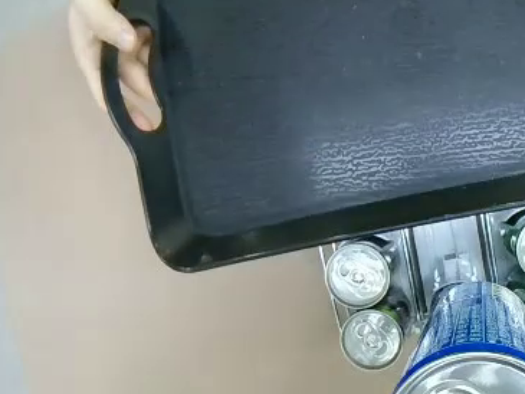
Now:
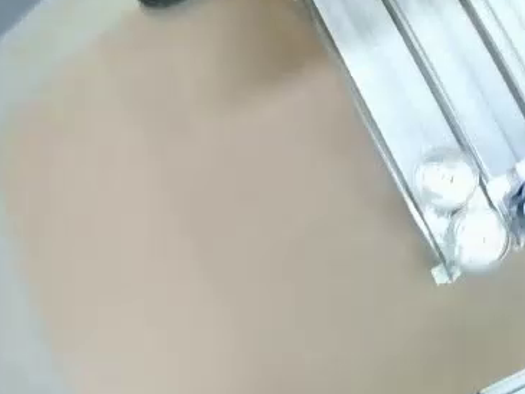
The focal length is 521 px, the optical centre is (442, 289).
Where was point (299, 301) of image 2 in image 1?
[216, 315]
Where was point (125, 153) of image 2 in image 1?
[95, 120]
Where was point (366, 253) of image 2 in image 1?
[286, 292]
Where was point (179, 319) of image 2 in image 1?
[109, 294]
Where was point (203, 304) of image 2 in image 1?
[133, 288]
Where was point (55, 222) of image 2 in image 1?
[22, 163]
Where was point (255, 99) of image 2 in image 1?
hidden
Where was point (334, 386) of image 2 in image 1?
out of view
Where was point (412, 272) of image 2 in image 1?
[323, 322]
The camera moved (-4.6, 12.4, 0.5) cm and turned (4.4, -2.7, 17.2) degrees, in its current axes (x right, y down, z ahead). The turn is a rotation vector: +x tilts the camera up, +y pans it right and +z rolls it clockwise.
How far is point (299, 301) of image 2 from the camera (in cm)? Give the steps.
In image 1: (216, 315)
Lens distortion: too large to triangulate
Estimated depth ≈ 53.4 cm
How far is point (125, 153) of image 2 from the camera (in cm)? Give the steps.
In image 1: (95, 120)
Lens distortion: too large to triangulate
Estimated depth ≈ 51.4 cm
